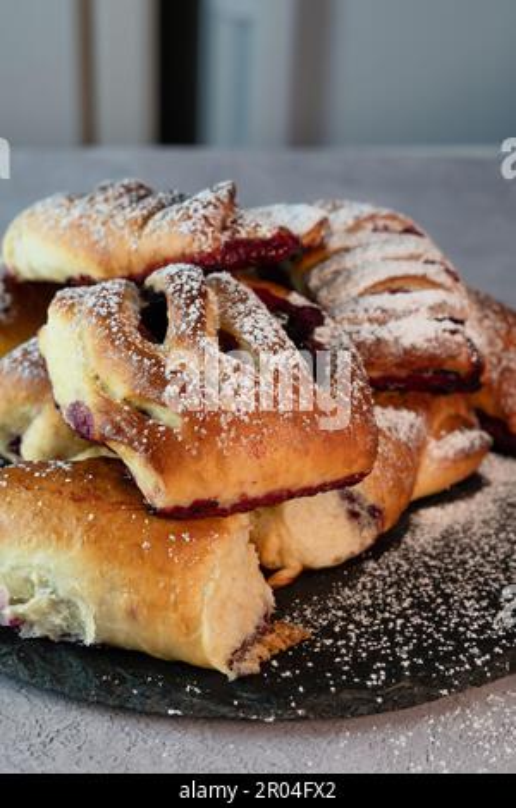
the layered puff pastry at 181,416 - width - 0.070 m
